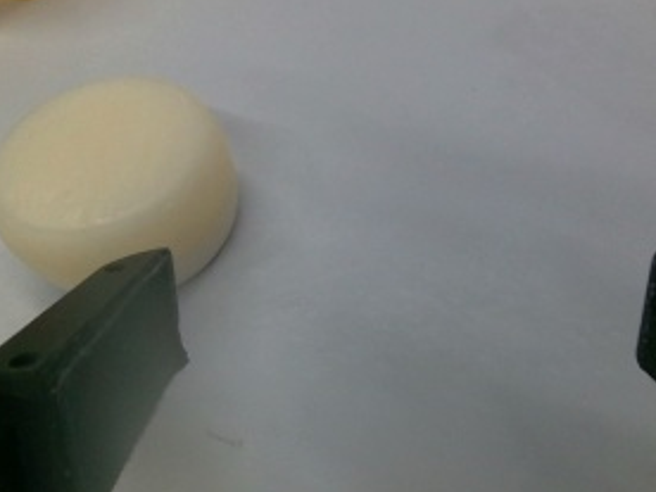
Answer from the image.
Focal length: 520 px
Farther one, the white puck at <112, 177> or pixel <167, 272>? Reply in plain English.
Given the white puck at <112, 177> and pixel <167, 272>, the farther one from the lens is the white puck at <112, 177>.
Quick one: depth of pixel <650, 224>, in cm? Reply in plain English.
From where the picture was taken, pixel <650, 224> is about 15.3 cm away.
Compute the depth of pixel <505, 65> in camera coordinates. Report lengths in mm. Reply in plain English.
The depth of pixel <505, 65> is 195 mm.
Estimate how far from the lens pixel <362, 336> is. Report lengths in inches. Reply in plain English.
Relative to the camera, pixel <362, 336> sits at a depth of 5.8 in.
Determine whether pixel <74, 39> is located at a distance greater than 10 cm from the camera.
Yes.
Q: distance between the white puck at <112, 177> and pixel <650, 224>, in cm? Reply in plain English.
The white puck at <112, 177> and pixel <650, 224> are 15.7 cm apart.
